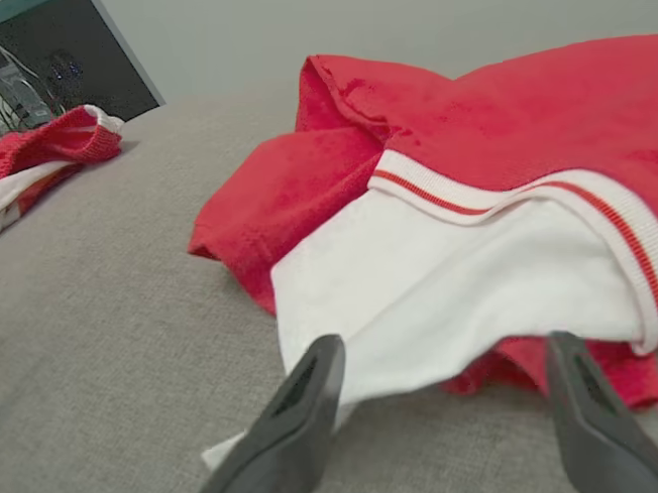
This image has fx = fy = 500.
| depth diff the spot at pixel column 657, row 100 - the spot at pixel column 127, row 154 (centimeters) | -29.3 |
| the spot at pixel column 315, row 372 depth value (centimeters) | 9.5 |
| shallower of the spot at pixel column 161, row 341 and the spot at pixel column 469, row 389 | spot at pixel column 469, row 389 |
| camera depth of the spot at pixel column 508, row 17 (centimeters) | 57.4 |
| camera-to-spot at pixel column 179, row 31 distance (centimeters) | 89.6 |
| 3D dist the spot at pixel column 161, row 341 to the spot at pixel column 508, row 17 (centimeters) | 54.9 |
